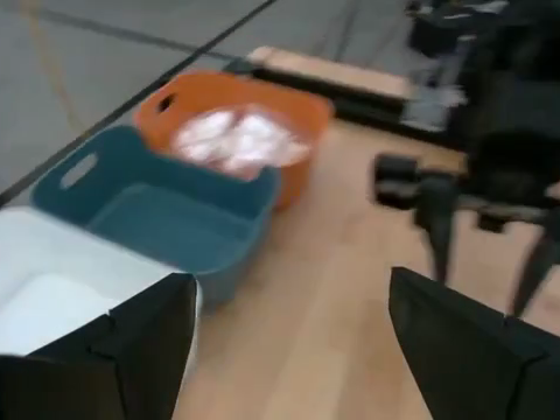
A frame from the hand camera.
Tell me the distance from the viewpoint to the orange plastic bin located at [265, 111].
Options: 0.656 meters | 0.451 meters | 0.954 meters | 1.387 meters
0.451 meters
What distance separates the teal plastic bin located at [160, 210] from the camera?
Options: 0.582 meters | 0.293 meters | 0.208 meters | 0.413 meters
0.413 meters
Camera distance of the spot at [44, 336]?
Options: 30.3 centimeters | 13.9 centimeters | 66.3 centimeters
30.3 centimeters
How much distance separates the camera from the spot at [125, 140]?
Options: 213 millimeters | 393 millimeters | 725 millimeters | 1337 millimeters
393 millimeters
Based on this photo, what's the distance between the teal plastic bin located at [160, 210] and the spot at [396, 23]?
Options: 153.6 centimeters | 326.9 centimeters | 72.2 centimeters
326.9 centimeters
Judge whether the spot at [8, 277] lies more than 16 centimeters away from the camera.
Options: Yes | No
Yes
